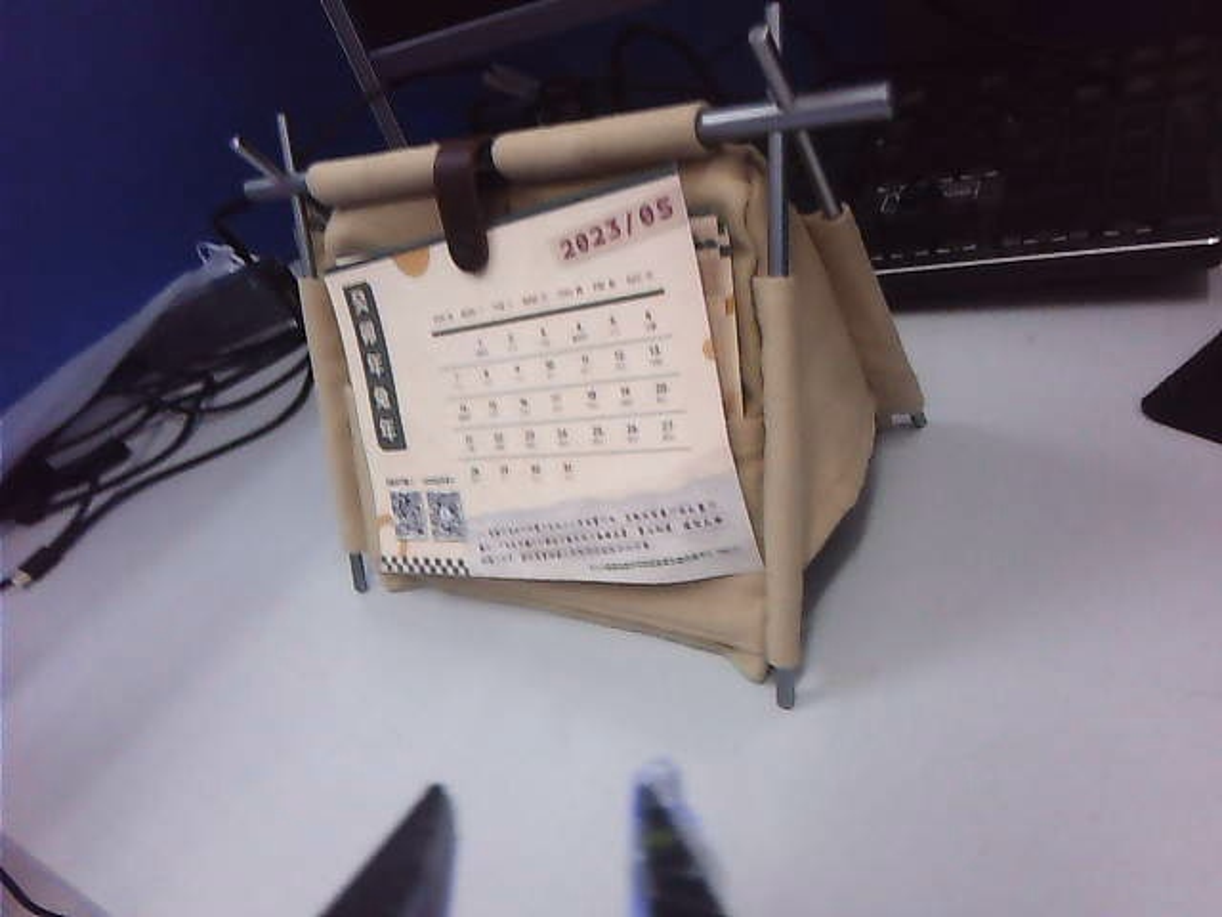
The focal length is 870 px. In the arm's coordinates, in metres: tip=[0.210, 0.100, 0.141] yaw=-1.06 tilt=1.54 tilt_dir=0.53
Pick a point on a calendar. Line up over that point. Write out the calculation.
Calendar: at (594, 383)
Spot straight below the gripper: below the image
Offset right in the image ≈ -0.015 m
Offset up in the image ≈ 0.164 m
Image right, in the arm's axes = (cos(yaw), sin(yaw)) = (cos(-1.06), sin(-1.06)) = (0.489, -0.872)
Image up, in the arm's axes = (-sin(yaw), cos(yaw)) = (0.872, 0.489)
Move = offset right * image right + offset up * image up = -0.015 * (0.489, -0.872) + 0.164 * (0.872, 0.489) = (0.136, 0.093) m
Goal = tip + move = (0.210, 0.100) + (0.136, 0.093) = (0.346, 0.193) m
Distance to move = sqrt(0.136^2 + 0.093^2) = 0.165 m
Lined up before moving (within 0.02 m)? 0.165 >= 0.02, so no
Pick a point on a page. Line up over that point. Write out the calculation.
Page: at (545, 409)
Spot straight below the gripper: below the image
Offset right in the image ≈ -0.033 m
Offset up in the image ≈ 0.170 m
Image right, in the arm's axes = (cos(yaw), sin(yaw)) = (cos(-1.06), sin(-1.06)) = (0.489, -0.872)
Image up, in the arm's axes = (-sin(yaw), cos(yaw)) = (0.872, 0.489)
Move = offset right * image right + offset up * image up = -0.033 * (0.489, -0.872) + 0.170 * (0.872, 0.489) = (0.132, 0.112) m
Goal = tip + move = (0.210, 0.100) + (0.132, 0.112) = (0.342, 0.212) m
Distance to move = sqrt(0.132^2 + 0.112^2) = 0.173 m
Lined up before moving (within 0.02 m)? 0.173 >= 0.02, so no
